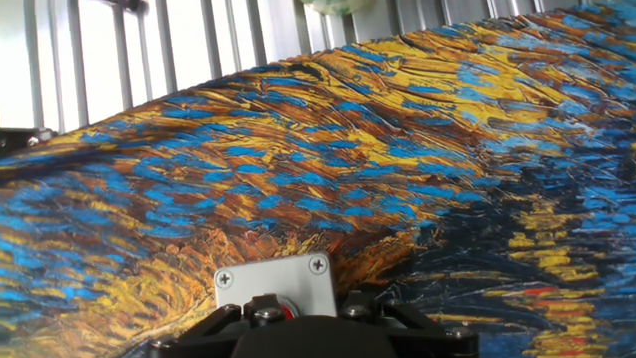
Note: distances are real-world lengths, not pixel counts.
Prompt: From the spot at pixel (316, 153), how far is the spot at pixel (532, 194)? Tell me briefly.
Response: Just about 17.8 cm.

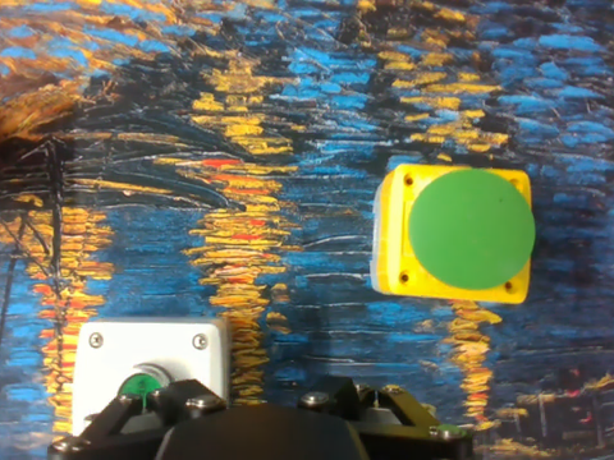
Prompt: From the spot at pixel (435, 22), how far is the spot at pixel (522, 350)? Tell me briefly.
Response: Just about 21.7 cm.

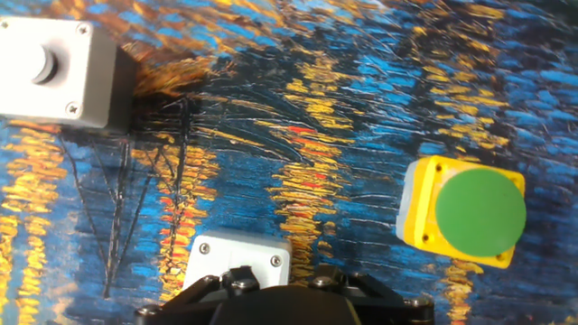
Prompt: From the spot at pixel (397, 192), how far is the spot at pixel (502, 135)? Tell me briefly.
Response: Just about 10.6 cm.

